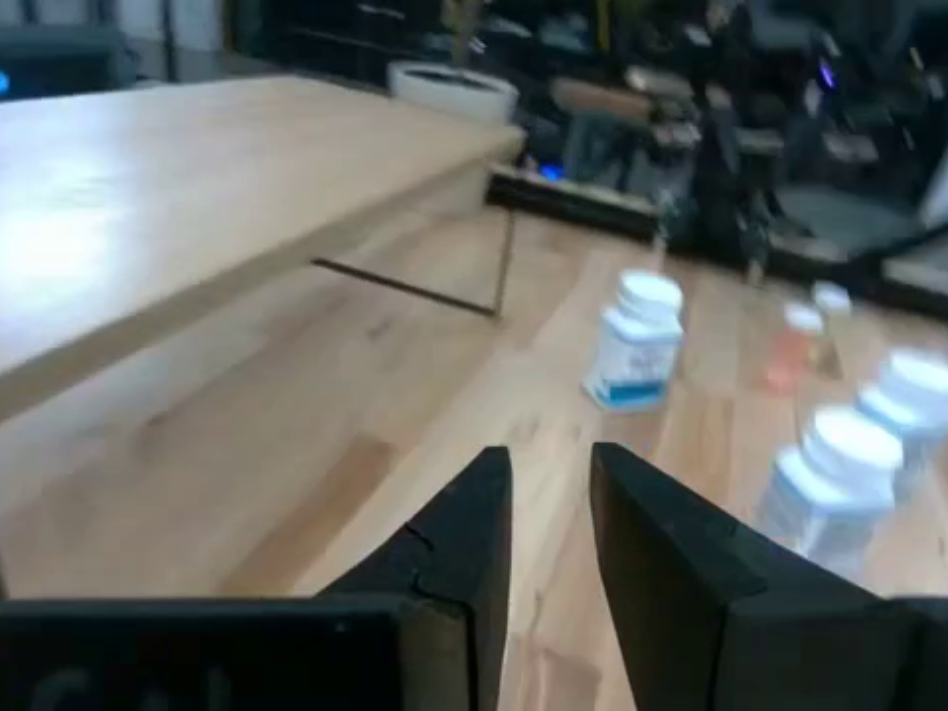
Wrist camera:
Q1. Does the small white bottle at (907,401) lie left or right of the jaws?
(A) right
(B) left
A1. A

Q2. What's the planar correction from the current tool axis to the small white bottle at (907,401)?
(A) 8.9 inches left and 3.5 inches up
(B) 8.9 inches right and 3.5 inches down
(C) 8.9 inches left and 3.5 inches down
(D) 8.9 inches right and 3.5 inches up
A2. B

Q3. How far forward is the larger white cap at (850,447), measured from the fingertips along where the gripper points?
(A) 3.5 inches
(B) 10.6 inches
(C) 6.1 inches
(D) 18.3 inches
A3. C

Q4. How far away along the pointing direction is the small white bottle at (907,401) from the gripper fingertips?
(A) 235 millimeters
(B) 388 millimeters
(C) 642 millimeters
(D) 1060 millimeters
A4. A

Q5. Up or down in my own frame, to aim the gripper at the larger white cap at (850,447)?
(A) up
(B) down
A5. B

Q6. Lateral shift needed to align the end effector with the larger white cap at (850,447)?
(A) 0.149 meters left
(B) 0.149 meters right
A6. B

